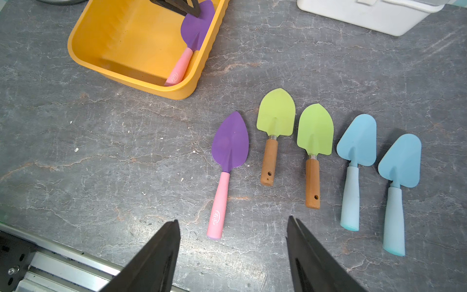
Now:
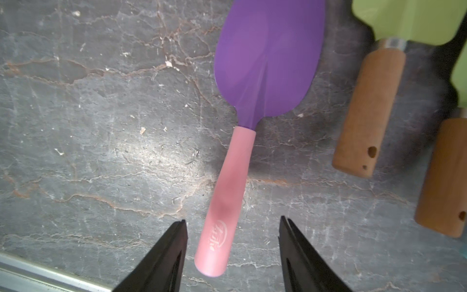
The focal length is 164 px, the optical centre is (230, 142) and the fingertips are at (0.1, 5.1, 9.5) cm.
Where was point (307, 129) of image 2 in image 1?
[252, 171]
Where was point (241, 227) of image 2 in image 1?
[229, 226]
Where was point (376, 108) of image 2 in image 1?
[268, 158]
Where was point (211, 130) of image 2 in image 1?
[211, 176]
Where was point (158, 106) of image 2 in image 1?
[189, 168]
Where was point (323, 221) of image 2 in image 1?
[270, 218]
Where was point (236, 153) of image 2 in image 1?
[222, 183]
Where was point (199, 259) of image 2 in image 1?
[208, 231]
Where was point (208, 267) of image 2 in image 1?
[212, 233]
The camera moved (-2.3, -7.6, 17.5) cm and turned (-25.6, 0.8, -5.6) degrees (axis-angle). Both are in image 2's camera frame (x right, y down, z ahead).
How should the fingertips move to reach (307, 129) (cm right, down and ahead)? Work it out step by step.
Same point in image 1: (252, 171)
Lens distortion: small
Without the rotation = (252, 171) rotated by (25.6, -0.8, 5.6) degrees = (251, 98)
Shift in x = 251 - 307 = -56 px
Pixels from centre = 251 - 230 = 21 px
Depth = (focal length × move right - pixels from centre × move ahead) / shift = (164 × (-2.3) - 21 × 17.5) / (-56) = (-377.2 - 367.5) / (-56) = -744.7 / (-56) = 13.3 cm
Right of the camera ≈ 6.3 cm
Down from the camera ≈ -0.9 cm
Offset = (right, down, depth) - fingertips = (6.3, -0.9, 13.3) - (0.1, 5.1, 9.5) = (6.2, -6.0, 3.8) cm
Between the fingers? no
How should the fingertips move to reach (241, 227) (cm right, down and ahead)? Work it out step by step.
Same point in image 1: (229, 226)
Lens distortion: small
Without the rotation = (229, 226) rotated by (25.6, -0.8, 5.6) degrees = (223, 146)
Shift in y = 146 - 227 = -81 px
Pixels from centre = 146 - 142 = 4 px
Depth = (focal length × move down - pixels from centre × move ahead) / shift = (164 × (-7.6) - 4 × 17.5) / (-81) = (-1246.4 - 70) / (-81) = -1316.4 / (-81) = 16.3 cm
Right of the camera ≈ 1.1 cm
Down from the camera ≈ 7.9 cm
Offset = (right, down, depth) - fingertips = (1.1, 7.9, 16.3) - (0.1, 5.1, 9.5) = (1.0, 2.8, 6.8) cm
Between the fingers? no
